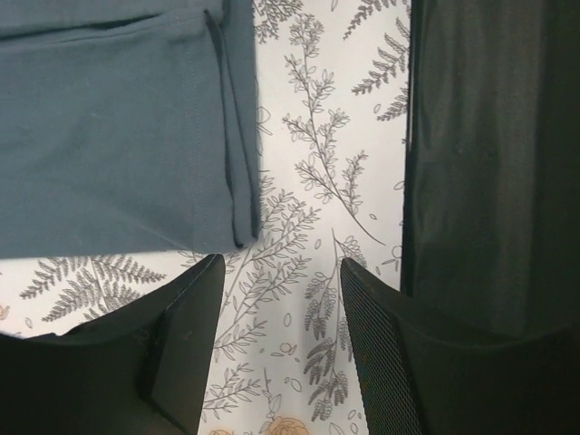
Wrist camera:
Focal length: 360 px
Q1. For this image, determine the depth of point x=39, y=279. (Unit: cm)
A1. 21.3

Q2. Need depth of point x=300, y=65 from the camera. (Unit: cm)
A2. 19.0

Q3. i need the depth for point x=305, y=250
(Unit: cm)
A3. 19.9

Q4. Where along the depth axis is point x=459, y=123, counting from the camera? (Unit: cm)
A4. 18.7

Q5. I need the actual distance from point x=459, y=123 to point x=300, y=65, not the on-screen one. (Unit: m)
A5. 0.090

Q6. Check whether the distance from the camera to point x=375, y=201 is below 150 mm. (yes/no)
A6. no

